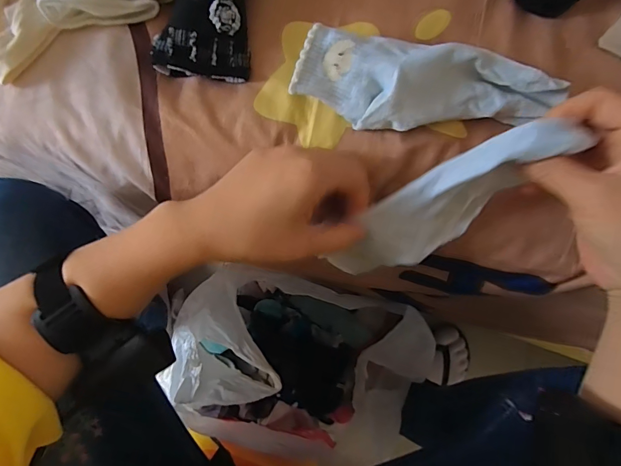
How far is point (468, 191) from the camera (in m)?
0.276
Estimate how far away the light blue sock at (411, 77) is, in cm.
29.2
